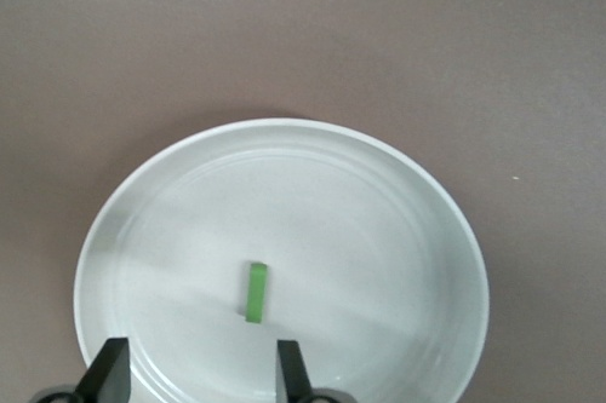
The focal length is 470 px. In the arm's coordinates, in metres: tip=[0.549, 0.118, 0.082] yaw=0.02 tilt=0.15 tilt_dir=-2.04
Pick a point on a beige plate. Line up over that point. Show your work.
Beige plate: at (390, 218)
Spot straight below the gripper: (224, 271)
Error right in the image ≈ 0.082 m
Error up in the image ≈ 0.031 m
Image right, in the arm's axes = (cos(yaw), sin(yaw)) = (cos(0.02), sin(0.02)) = (1.000, 0.020)
Image up, in the arm's axes = (-sin(yaw), cos(yaw)) = (-0.020, 1.000)
Move = error right × image right + error up × image up = 0.082 × (1.000, 0.020) + 0.031 × (-0.020, 1.000) = (0.081, 0.033) m
New position = tip + move = (0.549, 0.118) + (0.081, 0.033) = (0.630, 0.151) m
Length of the move = √(0.081² + 0.033²) = 0.087 m
Lined up to begin with (within 0.02 m)? 0.087 ≥ 0.02, so no
